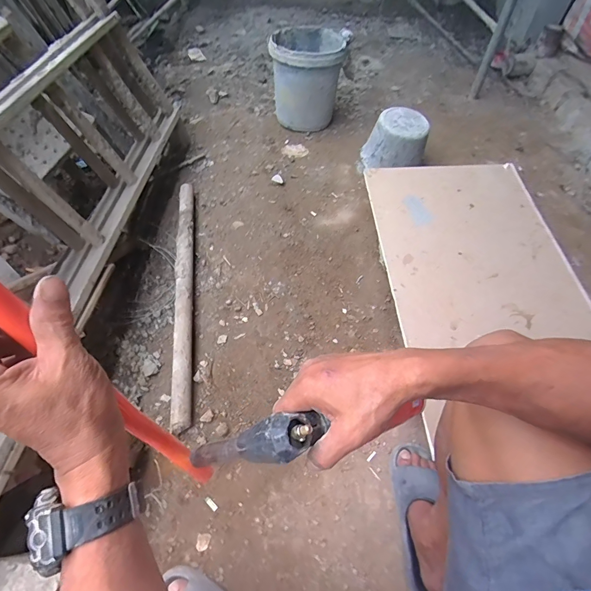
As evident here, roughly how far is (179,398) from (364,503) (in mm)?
480

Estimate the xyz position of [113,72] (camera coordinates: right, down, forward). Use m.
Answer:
(-0.575, -0.704, 1.100)

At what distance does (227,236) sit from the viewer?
1185 mm

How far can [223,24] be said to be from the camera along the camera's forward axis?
2.057 m

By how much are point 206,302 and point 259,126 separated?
93.6 centimetres

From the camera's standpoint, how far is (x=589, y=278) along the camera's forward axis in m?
1.079

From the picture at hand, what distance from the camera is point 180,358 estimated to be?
0.901 metres

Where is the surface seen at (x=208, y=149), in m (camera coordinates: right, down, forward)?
(-0.362, -0.609, 1.451)

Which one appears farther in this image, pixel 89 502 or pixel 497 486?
pixel 497 486

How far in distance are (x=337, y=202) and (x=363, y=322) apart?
509 millimetres

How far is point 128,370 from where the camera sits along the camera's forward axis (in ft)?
3.056

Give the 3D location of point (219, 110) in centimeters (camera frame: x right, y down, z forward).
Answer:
(-35.7, -87.0, 163.4)

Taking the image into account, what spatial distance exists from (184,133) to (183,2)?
149.6cm

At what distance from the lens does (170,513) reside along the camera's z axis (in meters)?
0.752

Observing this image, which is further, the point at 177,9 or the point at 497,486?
the point at 177,9

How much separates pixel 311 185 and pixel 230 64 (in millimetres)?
1058

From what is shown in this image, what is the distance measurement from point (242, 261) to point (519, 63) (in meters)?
1.669

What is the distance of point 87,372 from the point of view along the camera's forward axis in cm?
25.0

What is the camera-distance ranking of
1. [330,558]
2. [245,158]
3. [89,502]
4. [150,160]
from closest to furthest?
[89,502] → [330,558] → [150,160] → [245,158]

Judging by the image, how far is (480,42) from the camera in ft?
5.816

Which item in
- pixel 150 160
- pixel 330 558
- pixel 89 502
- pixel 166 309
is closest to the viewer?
pixel 89 502

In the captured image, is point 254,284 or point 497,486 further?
point 254,284

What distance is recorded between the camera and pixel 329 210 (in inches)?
49.11
